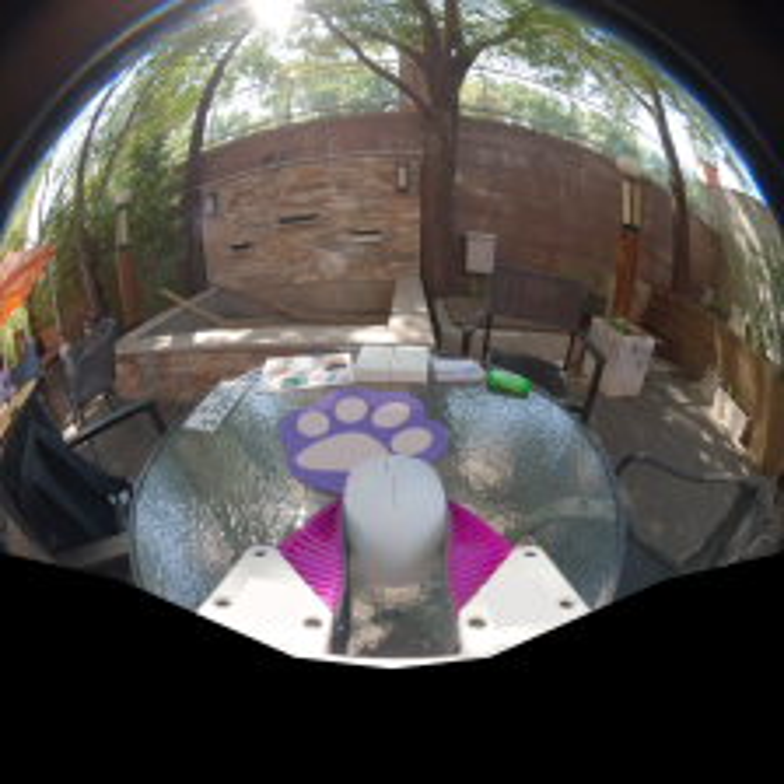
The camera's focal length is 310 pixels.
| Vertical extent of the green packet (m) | 0.025 |
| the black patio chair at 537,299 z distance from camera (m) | 1.345 |
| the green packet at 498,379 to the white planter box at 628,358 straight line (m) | 1.909 |
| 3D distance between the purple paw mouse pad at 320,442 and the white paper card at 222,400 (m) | 0.264 |
